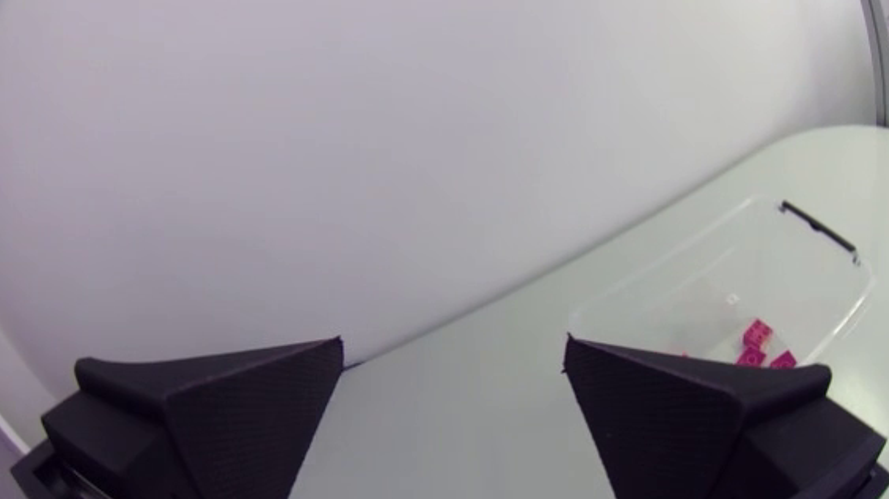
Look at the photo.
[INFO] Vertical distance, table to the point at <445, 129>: 326 millimetres
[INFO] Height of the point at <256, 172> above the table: 442 millimetres
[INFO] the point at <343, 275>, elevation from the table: 198 millimetres
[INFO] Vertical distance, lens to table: 426 millimetres
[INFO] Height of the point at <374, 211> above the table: 269 millimetres
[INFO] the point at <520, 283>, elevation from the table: 0 millimetres
